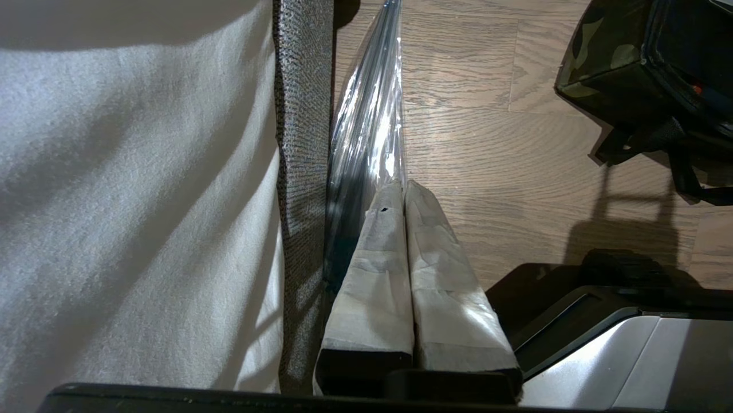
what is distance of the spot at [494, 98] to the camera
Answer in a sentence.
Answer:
The z-distance from the camera to the spot at [494, 98] is 56.4cm.
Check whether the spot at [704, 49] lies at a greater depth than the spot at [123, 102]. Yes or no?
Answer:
yes
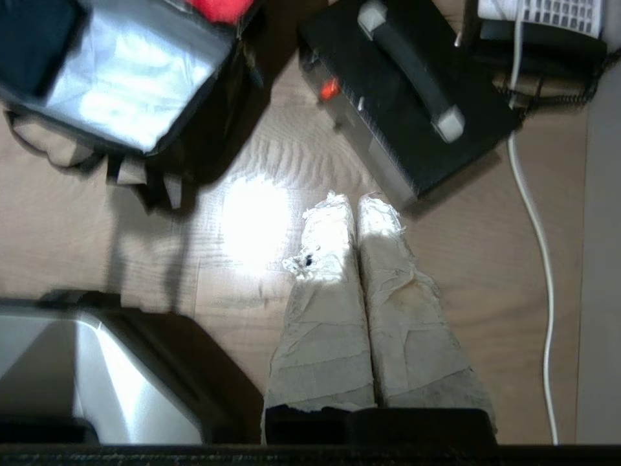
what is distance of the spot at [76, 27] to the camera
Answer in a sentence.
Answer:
The z-distance from the camera to the spot at [76, 27] is 66.4cm.
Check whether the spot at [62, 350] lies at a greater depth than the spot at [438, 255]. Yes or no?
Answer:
no
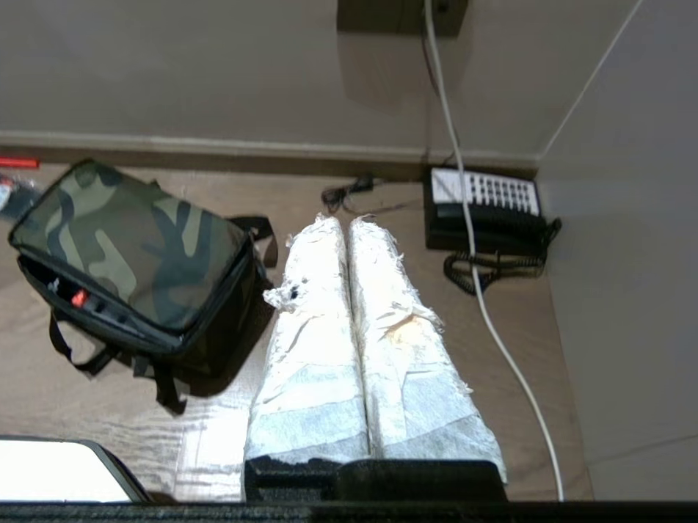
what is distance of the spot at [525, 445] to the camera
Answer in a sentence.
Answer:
The z-distance from the camera to the spot at [525, 445] is 74.9cm.
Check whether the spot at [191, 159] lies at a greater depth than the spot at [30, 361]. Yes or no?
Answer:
yes
